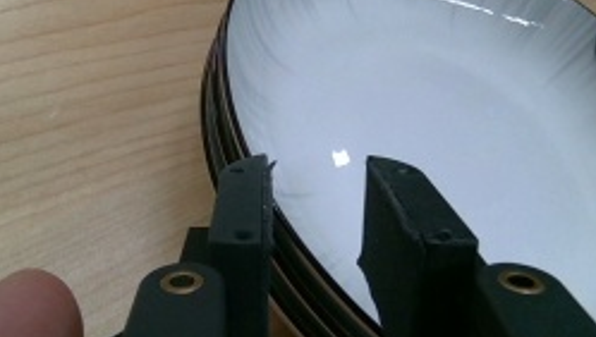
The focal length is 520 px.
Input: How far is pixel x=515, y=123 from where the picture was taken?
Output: The camera is 21.1 centimetres from pixel x=515, y=123.
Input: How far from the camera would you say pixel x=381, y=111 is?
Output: It's 19.0 centimetres away.
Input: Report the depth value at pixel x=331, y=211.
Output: Estimated at 16.2 centimetres.
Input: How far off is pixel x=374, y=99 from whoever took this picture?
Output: It's about 19.1 centimetres away.
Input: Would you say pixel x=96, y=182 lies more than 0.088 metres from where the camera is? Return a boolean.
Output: true
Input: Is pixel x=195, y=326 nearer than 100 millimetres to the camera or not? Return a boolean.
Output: true
